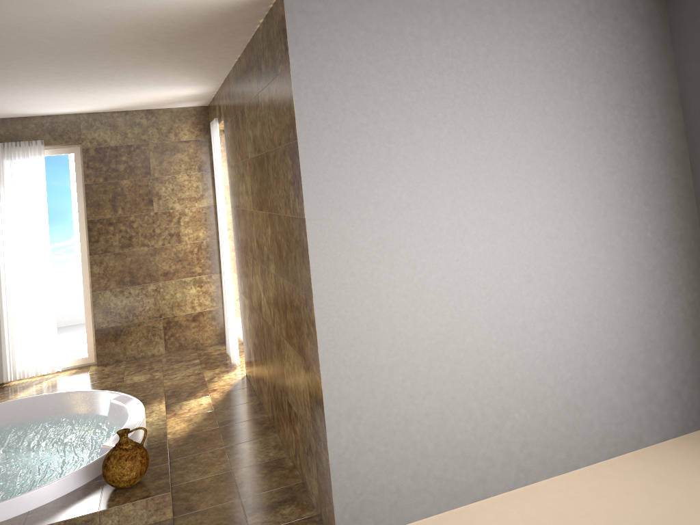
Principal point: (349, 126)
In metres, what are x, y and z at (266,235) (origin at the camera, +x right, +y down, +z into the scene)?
(-0.51, 0.67, 3.63)

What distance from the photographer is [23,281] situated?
5.64m

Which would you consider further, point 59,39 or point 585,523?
point 59,39

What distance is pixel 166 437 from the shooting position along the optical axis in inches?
142

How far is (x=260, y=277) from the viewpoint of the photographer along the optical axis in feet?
13.0

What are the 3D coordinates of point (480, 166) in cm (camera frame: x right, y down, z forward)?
(66, 20, 301)

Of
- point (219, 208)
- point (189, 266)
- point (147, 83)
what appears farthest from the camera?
point (189, 266)

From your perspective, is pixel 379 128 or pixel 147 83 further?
pixel 147 83

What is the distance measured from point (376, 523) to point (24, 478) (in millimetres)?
2118

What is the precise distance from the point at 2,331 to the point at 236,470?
3350 millimetres

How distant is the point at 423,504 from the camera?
107 inches

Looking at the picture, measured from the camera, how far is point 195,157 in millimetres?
6276

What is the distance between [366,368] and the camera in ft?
8.88

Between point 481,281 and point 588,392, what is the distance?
855mm

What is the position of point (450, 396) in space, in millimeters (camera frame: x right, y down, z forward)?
(482, 1287, 2822)

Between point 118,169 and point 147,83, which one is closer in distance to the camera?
point 147,83

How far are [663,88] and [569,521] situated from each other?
2306 millimetres

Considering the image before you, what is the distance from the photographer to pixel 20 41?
318cm

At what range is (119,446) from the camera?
3060 millimetres

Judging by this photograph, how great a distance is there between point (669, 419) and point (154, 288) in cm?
466

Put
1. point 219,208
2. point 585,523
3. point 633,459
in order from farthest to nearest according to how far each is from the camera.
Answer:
point 219,208 → point 633,459 → point 585,523

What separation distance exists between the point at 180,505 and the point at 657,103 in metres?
3.41

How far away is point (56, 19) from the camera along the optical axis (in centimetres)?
287
